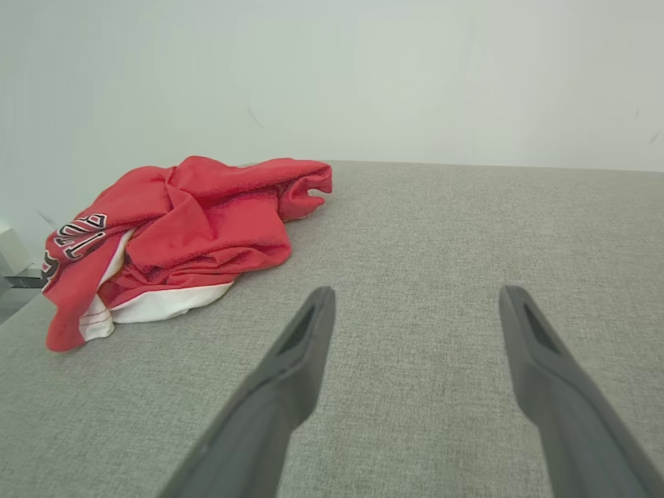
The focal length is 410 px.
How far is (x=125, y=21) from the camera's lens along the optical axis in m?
0.636

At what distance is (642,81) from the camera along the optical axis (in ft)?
1.595

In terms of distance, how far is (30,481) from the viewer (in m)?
0.205

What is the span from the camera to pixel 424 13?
20.86 inches

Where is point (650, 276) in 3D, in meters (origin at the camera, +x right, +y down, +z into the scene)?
(0.206, 0.016, 0.230)

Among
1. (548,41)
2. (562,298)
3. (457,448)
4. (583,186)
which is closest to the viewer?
(457,448)

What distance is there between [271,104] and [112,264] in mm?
421

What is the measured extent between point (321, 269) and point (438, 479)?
0.535 ft

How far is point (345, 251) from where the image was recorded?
0.306m

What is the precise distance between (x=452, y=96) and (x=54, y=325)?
0.512m

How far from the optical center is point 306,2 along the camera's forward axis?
1.849 ft

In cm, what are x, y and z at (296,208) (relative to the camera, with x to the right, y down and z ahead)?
(-2.7, -3.2, 34.5)

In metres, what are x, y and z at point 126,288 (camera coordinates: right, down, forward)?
(-0.129, 0.026, 0.285)

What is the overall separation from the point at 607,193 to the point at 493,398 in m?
0.268

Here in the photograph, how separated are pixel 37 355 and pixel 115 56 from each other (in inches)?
20.78

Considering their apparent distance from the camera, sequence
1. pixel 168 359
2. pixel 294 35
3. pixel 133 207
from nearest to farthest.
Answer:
1. pixel 168 359
2. pixel 133 207
3. pixel 294 35

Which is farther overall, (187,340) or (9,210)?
(9,210)

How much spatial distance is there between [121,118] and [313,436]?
666 mm

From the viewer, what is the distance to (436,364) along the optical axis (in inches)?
8.19

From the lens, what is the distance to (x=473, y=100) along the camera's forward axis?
557 mm

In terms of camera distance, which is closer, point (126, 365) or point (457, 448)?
point (457, 448)

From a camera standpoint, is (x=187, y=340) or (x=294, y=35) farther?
(x=294, y=35)

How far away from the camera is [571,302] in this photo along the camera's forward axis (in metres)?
0.224
